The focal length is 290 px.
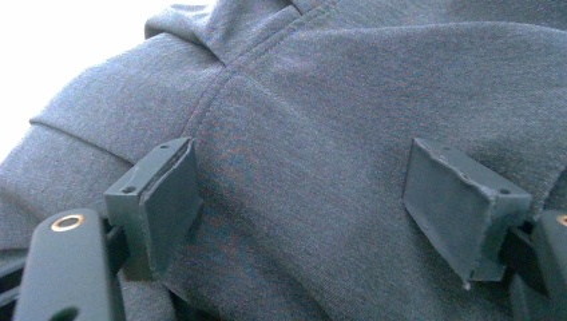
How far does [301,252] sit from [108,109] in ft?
0.345

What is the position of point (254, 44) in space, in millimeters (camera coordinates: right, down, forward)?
(-14, -56, 139)

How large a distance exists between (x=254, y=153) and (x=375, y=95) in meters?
0.053

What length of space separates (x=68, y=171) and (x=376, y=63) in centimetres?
13.5

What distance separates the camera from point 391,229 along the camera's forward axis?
3.81 inches

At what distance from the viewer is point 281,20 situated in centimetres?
14.5

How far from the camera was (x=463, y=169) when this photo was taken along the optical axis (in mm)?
77

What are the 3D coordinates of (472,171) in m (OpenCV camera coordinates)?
(0.050, 0.003, 0.076)

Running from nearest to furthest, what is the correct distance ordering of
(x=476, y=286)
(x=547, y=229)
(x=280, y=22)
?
(x=547, y=229)
(x=476, y=286)
(x=280, y=22)

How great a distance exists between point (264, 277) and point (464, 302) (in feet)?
0.207

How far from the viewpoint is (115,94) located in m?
0.133

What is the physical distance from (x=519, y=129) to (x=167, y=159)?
0.112 meters

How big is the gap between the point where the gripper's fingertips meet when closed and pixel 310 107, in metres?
0.025

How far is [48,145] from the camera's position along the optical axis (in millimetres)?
129

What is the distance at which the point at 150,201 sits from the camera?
0.236 ft

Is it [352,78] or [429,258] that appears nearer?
[429,258]

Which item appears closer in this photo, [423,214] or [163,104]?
[423,214]

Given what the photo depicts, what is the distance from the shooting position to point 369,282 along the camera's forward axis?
9.3 centimetres

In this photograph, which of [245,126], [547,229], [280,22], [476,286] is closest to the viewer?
[547,229]

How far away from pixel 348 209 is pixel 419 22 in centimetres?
10.6

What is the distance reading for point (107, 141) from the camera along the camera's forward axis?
12.1 centimetres

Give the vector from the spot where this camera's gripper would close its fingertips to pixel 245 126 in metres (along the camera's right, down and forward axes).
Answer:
(-0.025, -0.015, 0.000)

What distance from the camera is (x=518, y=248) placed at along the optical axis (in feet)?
0.210

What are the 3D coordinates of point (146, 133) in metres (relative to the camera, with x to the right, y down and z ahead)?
(-0.057, -0.011, 0.120)

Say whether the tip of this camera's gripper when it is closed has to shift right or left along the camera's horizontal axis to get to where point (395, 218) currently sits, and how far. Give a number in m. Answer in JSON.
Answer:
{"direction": "right", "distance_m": 0.028}

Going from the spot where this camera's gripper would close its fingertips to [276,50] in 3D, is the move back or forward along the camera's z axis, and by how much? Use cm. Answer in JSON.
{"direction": "forward", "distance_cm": 2.6}

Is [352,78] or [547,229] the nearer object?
[547,229]
